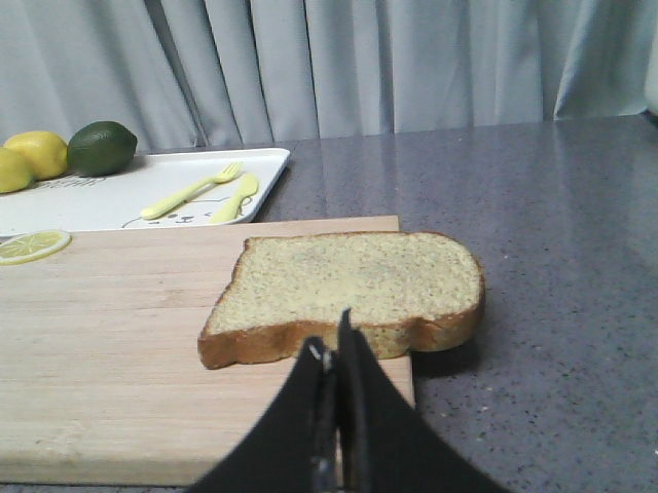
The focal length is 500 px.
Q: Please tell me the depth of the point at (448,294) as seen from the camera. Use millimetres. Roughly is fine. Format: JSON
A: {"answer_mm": 254}
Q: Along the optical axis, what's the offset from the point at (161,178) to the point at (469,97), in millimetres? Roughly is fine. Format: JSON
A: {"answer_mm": 104}
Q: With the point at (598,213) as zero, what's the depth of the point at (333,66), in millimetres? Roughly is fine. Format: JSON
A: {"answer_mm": 306}
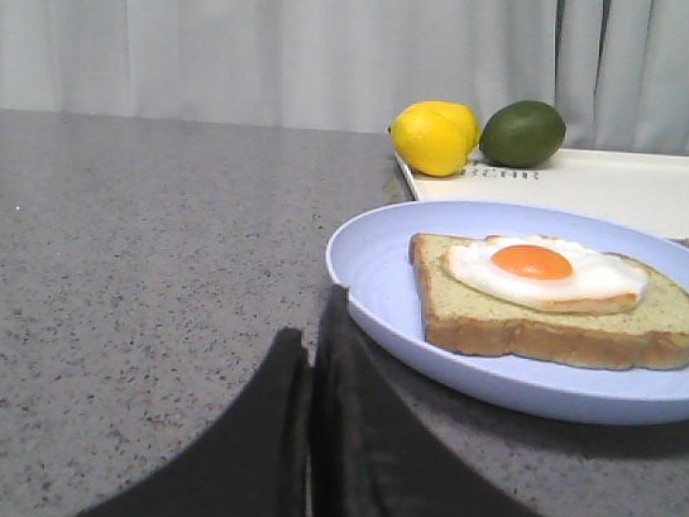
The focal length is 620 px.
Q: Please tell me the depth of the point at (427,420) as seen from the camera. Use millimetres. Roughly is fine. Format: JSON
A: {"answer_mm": 262}
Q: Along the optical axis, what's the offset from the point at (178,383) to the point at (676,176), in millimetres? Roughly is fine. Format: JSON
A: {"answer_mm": 394}
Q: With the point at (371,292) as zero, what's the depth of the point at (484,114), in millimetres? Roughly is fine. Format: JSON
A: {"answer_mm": 429}
